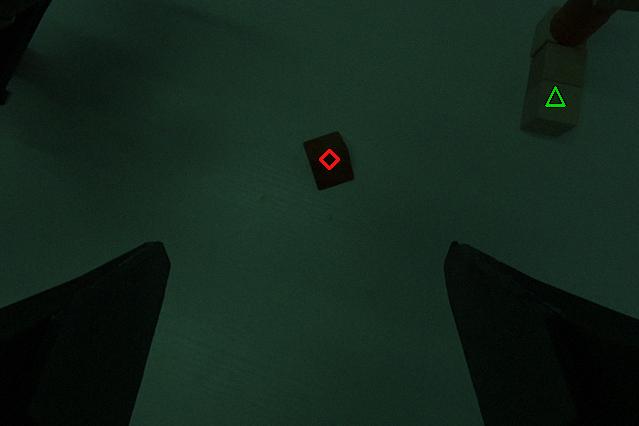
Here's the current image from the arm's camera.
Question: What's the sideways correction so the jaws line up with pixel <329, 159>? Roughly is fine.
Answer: 0.02 meters right

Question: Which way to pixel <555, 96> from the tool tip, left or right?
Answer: right

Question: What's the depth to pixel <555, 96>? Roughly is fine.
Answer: 0.33 meters

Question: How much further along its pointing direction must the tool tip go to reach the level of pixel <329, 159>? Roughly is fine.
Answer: 0.16 meters

